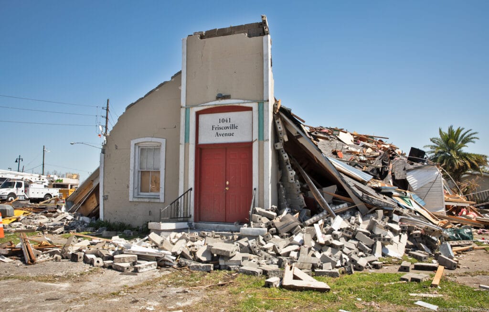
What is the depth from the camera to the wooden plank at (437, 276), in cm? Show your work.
Edges: (442, 265), (433, 287)
Physical span parallel to the image plane ≈ 38.8 cm
Span in the image = √((442 − 433)² + (287 − 265)²) = 24 px
Focal length ≈ 350 px
Depth = focal length × physical span ÷ span in the image = 350 × 38.8 ÷ 24 = 565.8 cm
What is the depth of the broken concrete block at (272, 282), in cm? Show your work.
Edges: (264, 282), (281, 281)
Physical span parallel to the image plane ≈ 26.9 cm
Span in the image = √((281 − 264)² + (282 − 281)²) = 17 px
Depth = focal length × physical span ÷ span in the image = 350 × 26.9 ÷ 17 = 553.8 cm
